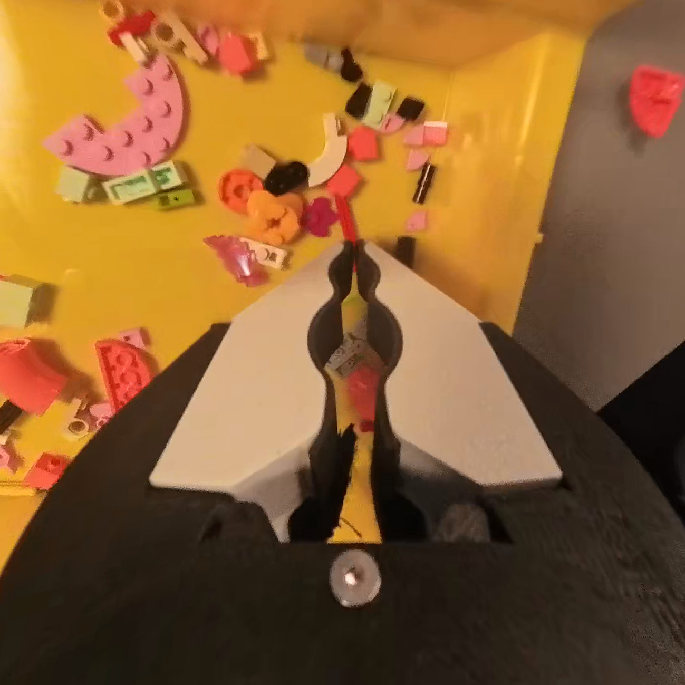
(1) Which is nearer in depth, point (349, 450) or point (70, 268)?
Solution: point (70, 268)
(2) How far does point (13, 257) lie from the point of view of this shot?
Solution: approx. 5.8 inches
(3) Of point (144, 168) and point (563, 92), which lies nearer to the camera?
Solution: point (563, 92)
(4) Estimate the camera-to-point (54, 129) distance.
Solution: approx. 5.2 inches
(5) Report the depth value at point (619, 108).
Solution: approx. 6.6 inches
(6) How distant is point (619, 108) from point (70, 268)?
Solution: approx. 9.1 inches
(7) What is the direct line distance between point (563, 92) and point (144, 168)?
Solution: approx. 5.3 inches
